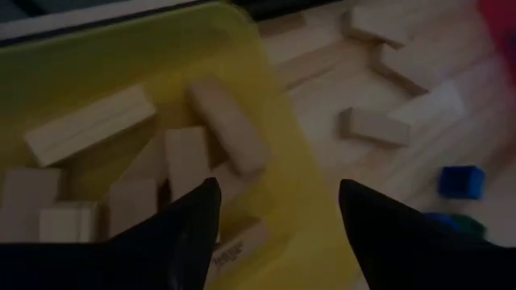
If a push sent the small blue brick at (461, 182) sliding toward the long tan block at (215, 105), which direction would it head from the camera's viewpoint, right or left?
Answer:
left
If a depth cutoff kept only the closer of the long tan block at (215, 105) and the small blue brick at (461, 182), would the long tan block at (215, 105) be cut out?
Answer:
no
If the small blue brick at (461, 182) is the target, which direction of camera turn would worsen the aim, right or left?
Answer:
left
